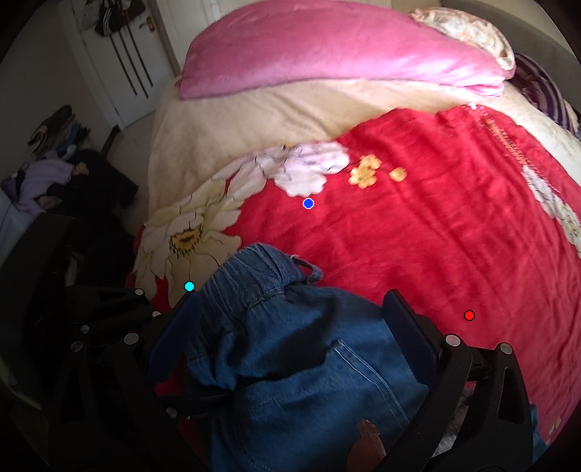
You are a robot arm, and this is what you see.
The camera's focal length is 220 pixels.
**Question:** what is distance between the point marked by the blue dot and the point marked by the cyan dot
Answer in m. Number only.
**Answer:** 0.130

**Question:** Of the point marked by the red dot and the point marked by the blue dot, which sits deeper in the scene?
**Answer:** point marked by the blue dot

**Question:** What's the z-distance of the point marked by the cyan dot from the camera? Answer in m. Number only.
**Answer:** 0.180

